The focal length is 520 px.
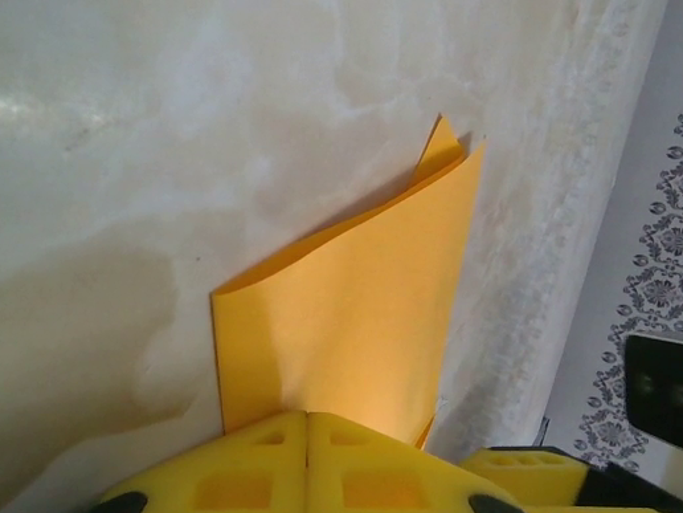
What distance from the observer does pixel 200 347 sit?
0.07 metres

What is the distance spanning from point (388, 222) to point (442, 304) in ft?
0.20

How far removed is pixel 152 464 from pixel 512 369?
280 mm

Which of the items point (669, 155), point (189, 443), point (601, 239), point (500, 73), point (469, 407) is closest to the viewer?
point (189, 443)

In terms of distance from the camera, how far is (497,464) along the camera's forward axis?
0.724 ft

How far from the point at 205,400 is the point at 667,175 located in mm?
626

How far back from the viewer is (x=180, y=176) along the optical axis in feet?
0.20

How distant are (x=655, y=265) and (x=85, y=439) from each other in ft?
2.13

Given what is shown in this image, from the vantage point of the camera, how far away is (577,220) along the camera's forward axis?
1.246 feet

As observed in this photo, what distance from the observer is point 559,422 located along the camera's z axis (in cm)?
66.3

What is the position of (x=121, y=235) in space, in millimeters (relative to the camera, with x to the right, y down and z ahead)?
(-24, -2, 54)

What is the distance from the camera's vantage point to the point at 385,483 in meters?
0.07

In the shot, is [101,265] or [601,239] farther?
[601,239]

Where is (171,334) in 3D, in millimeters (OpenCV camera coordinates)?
(-22, 10, 65)

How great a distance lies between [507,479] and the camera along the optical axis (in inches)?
8.45

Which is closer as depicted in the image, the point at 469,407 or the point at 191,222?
the point at 191,222

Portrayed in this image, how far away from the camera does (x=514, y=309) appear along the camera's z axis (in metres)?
0.27

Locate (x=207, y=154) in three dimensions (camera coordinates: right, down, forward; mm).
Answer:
(-16, -12, 62)

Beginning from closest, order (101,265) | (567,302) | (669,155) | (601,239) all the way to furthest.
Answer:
(101,265), (567,302), (669,155), (601,239)

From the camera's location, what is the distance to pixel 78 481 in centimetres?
5.9

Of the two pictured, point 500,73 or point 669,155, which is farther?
point 669,155

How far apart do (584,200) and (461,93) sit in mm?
297
